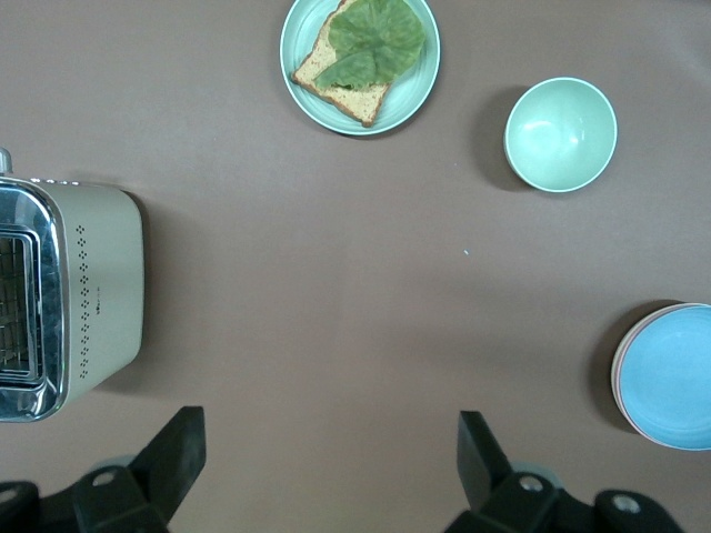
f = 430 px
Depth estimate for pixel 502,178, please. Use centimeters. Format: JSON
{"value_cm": 57.3}
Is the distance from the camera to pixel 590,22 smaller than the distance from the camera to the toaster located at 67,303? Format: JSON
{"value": false}
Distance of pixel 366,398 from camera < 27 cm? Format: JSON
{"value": false}
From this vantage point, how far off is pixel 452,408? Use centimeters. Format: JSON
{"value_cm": 61.6}
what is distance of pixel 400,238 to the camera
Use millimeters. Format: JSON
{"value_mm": 584}
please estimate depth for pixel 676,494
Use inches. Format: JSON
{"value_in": 24.9}
